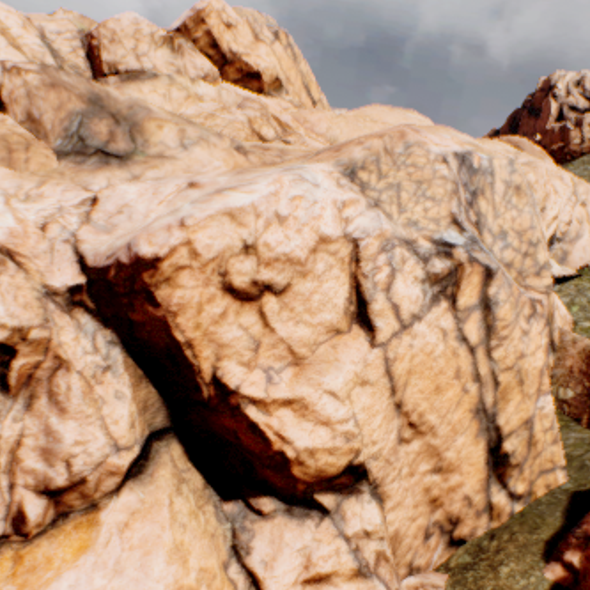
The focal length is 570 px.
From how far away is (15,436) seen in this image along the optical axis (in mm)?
14964

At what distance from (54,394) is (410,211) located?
494 inches

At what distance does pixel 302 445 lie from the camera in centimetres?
1566

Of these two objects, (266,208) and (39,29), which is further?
(39,29)

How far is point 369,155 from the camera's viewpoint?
21.3 m

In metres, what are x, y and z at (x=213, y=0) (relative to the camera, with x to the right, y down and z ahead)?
(-5.17, -18.68, 40.97)

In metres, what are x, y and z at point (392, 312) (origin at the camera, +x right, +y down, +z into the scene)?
(3.04, 0.63, 17.55)

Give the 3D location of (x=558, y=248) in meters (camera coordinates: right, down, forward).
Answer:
(19.02, -3.11, 40.93)

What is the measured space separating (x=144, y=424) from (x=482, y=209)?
1473 centimetres

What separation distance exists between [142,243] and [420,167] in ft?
34.5

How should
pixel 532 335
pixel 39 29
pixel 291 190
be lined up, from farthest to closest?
pixel 39 29
pixel 532 335
pixel 291 190

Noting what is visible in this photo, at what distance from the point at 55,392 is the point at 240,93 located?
25.3 meters

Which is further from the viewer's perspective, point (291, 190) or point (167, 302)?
point (291, 190)

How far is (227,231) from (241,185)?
2797 millimetres

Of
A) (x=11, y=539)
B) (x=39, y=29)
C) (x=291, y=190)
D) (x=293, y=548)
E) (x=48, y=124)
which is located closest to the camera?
(x=11, y=539)

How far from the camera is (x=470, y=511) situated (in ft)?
68.4

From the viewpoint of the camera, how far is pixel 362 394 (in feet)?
54.6

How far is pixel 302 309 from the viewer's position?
1687cm

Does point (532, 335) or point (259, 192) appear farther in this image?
point (532, 335)

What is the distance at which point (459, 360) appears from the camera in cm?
1902

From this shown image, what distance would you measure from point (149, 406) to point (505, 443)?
1357 cm

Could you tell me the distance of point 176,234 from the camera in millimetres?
15354

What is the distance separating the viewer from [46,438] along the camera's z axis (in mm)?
14977
